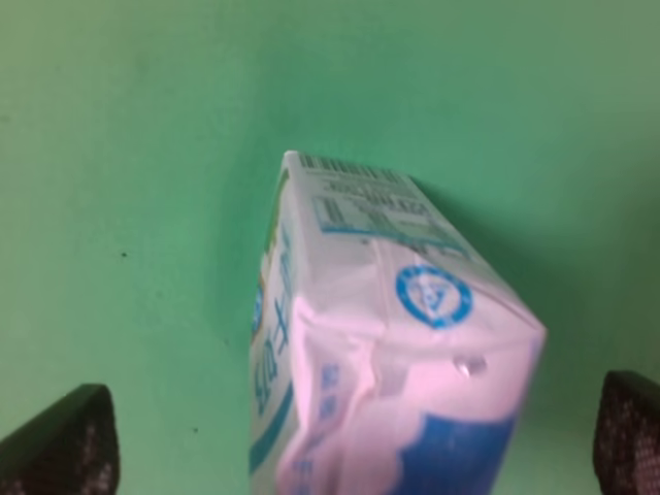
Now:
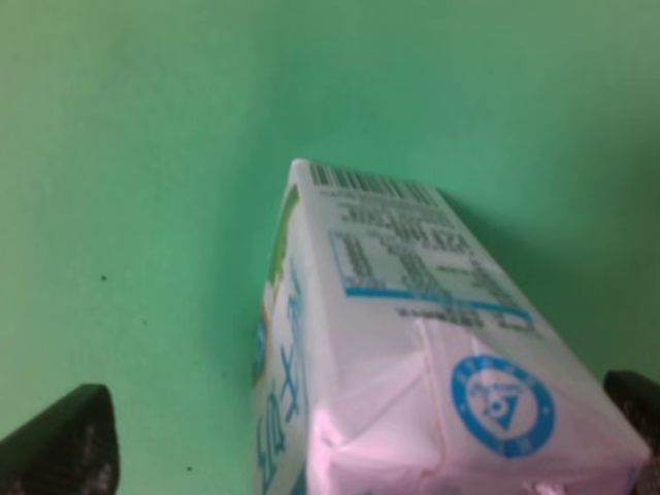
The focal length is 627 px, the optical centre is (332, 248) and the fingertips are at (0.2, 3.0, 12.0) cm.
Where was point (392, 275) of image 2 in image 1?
[360, 223]
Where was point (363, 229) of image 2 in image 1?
[340, 195]
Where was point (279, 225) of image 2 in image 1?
[274, 203]
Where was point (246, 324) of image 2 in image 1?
[246, 297]
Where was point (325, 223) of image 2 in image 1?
[309, 190]
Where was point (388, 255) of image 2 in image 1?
[359, 212]
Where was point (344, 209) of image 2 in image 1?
[326, 183]
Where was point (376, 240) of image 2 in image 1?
[350, 203]
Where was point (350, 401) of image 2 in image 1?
[320, 291]
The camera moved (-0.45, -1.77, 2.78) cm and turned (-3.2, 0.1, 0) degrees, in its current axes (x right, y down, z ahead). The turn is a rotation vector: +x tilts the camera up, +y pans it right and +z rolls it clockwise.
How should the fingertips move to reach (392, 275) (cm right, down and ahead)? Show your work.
Same point in image 1: (360, 223)
Lens distortion: small
With the camera's turn undone = (360, 223) rotated by (3.2, -0.1, 0) degrees = (359, 188)
Parallax in y = 188 − 275 = -87 px
Pixels from centre = 188 − 248 = -60 px
Depth = (focal length × move down − pixels from centre × move ahead) / parallax = (627 × (-1.77) − (-60) × 2.78) / (-87) = (-1109.79 − (-166.8)) / (-87) = -942.99 / (-87) = 10.8 cm
Right of the camera = (x − centre x) × depth / focal length = (392 − 332) × 10.8 / 627 = 1.0 cm
Down from the camera = (y − centre y) × depth / focal length = (275 − 248) × 10.8 / 627 = 0.5 cm
From the fingertips = (right, down, depth) − fingertips = (1.0, 0.5, 10.8) − (0.2, 3.0, 12.0) = (0.8, -2.5, -1.2) cm
Between the fingers? no
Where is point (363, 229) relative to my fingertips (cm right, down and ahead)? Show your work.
Same point in image 1: (340, 195)
Lens distortion: small
With the camera's turn undone = (340, 195) rotated by (3.2, -0.1, 0) degrees = (339, 160)
Parallax in y = 160 − 229 = -69 px
Pixels from centre = 160 − 248 = -88 px
Depth = (focal length × move down − pixels from centre × move ahead) / parallax = (627 × (-1.77) − (-88) × 2.78) / (-69) = (-1109.79 − (-244.64)) / (-69) = -865.15 / (-69) = 12.5 cm
Right of the camera = (x − centre x) × depth / focal length = (363 − 332) × 12.5 / 627 = 0.6 cm
Down from the camera = (y − centre y) × depth / focal length = (229 − 248) × 12.5 / 627 = -0.4 cm
From the fingertips = (right, down, depth) − fingertips = (0.6, -0.4, 12.5) − (0.2, 3.0, 12.0) = (0.4, -3.4, 0.5) cm
Between the fingers? no
